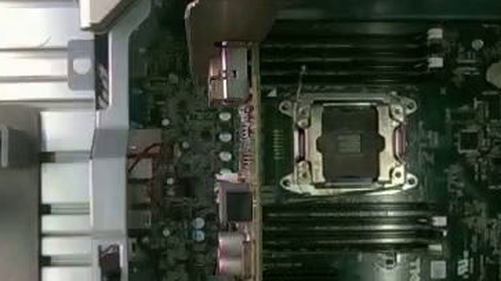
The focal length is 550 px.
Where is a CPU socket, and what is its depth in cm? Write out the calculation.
Location: (348, 134)
Opposite edges: (295, 145), (404, 143)
Size in pixels = sqrt((404 - 295)**2 + (145 - 143)**2) = 109 px
True size ~ 8.1 cm
Distance from the camera = focal length * true size / size in pixels = 550 * 8.1 / 109 = 40.9 cm
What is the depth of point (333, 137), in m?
0.40
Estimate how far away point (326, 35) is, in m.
0.40
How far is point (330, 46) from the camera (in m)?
0.40
